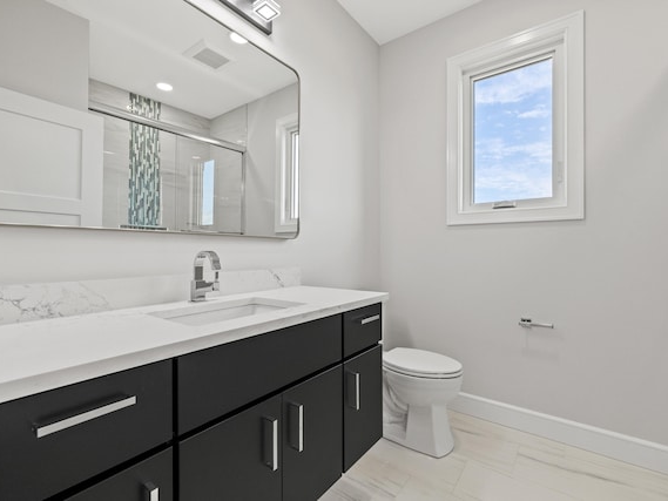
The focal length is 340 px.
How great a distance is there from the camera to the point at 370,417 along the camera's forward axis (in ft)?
4.56

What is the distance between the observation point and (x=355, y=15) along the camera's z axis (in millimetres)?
2226

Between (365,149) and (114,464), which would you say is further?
(365,149)

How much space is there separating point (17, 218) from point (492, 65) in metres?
2.42

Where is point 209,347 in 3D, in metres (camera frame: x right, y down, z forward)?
(-0.29, 0.23, 0.79)

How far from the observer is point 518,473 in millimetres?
1557

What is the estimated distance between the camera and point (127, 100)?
1.18 metres

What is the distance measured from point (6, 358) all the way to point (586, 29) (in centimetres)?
258

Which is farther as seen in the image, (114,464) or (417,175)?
(417,175)

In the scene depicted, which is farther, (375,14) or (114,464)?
(375,14)

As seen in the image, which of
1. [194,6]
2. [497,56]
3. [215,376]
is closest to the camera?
[215,376]

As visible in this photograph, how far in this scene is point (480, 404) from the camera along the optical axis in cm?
207

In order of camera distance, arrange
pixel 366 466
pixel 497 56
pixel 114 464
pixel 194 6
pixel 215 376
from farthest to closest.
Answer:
pixel 497 56 > pixel 366 466 > pixel 194 6 > pixel 215 376 > pixel 114 464

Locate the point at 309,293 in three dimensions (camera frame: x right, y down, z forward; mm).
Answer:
(-110, 194, 1519)

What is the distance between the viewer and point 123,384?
64 centimetres

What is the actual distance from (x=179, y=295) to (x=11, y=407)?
793 mm

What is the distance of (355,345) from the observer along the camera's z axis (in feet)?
4.30

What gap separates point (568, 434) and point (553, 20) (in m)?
2.24

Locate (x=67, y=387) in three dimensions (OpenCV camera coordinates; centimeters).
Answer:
(-44, 23, 57)

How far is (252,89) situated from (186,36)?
34cm

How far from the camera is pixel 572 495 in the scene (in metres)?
1.40

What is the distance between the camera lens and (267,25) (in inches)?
64.5

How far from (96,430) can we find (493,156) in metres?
2.28
